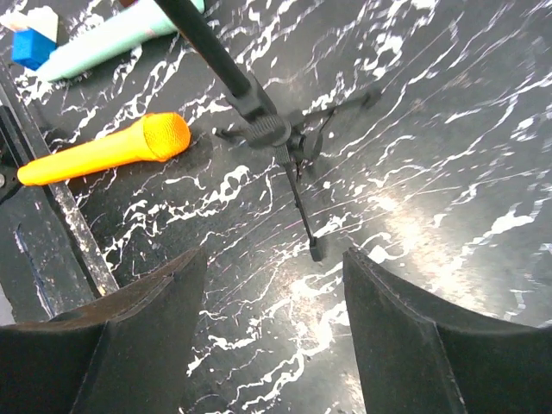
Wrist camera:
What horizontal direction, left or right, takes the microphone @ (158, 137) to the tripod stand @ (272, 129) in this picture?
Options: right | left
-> right
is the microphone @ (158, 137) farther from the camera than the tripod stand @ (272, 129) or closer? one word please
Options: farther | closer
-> farther
